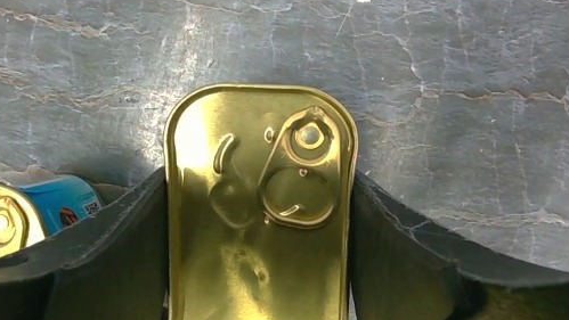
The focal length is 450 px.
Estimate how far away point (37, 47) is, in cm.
18.1
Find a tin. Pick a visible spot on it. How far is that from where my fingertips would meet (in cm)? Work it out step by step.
Where the fingertips would meet: pixel (257, 182), depth ≈ 14.9 cm
Tin: pixel (259, 156), depth ≈ 12.3 cm
Forward = object depth - fingertip depth = 12.3 - 14.9 = -2.6 cm
Right of the fingertips ≈ 0.1 cm
Down from the fingertips ≈ -1.0 cm
Straight-line distance = sqrt(forward^2 + right^2 + down^2) = sqrt((-2.6)^2 + 0.1^2 + (-1.0)^2) = 2.8 cm
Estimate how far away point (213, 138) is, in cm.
12.4
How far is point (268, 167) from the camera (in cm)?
12.3
